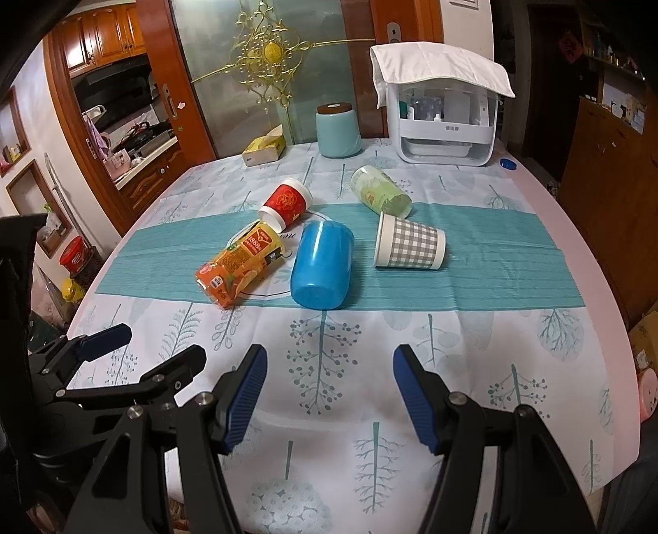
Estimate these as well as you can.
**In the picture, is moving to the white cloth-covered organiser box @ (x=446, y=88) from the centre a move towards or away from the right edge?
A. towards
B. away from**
A

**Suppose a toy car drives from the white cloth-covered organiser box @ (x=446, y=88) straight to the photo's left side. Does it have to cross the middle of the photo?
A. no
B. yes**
B

